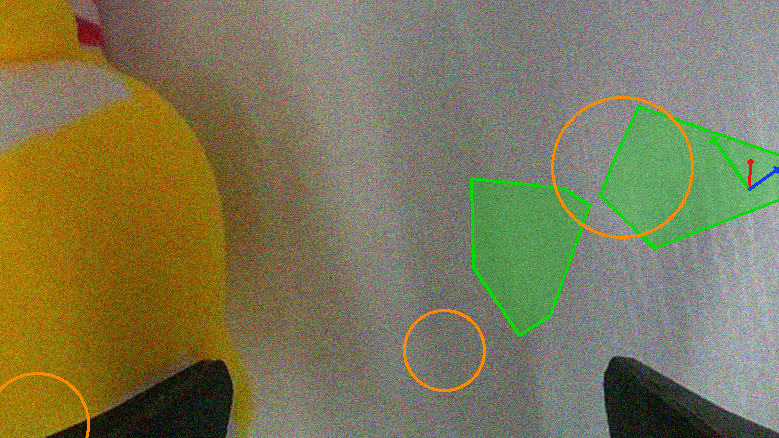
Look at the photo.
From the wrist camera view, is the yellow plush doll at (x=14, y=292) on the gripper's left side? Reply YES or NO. YES
